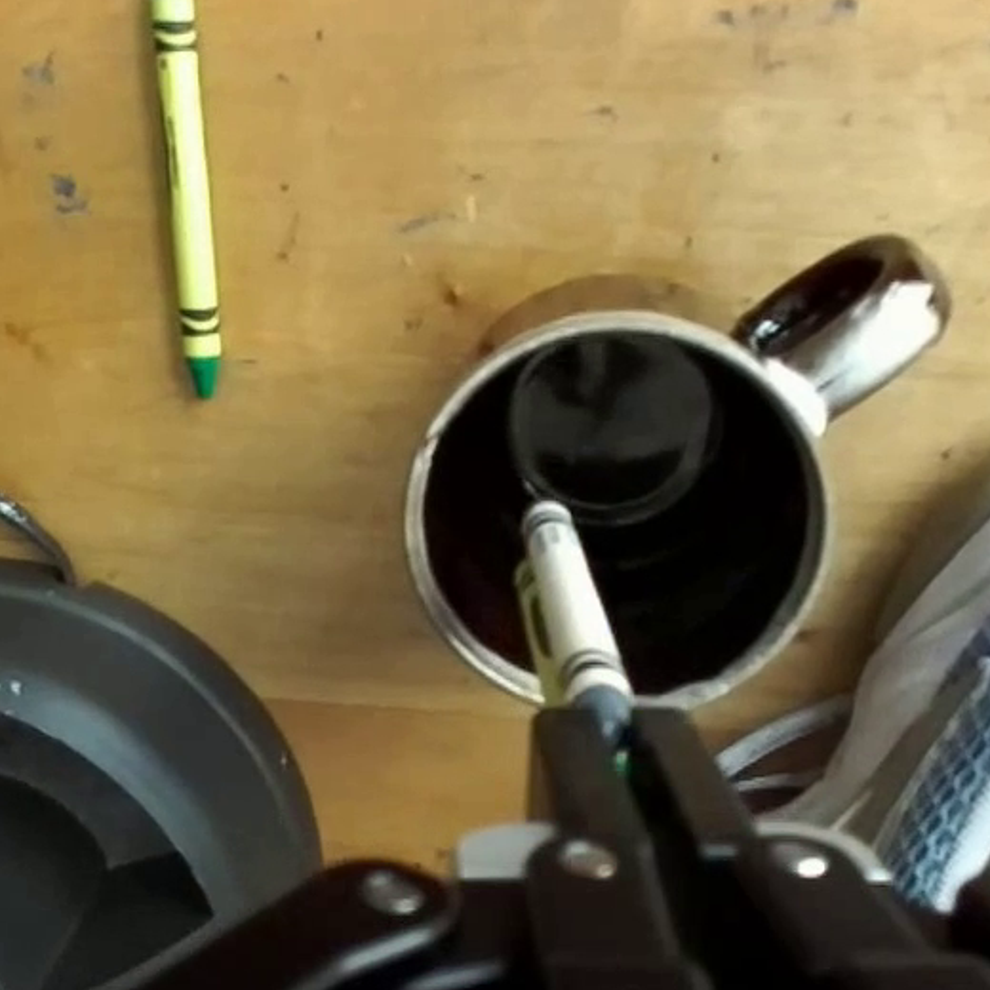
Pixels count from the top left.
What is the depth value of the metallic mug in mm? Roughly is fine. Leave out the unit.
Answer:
281
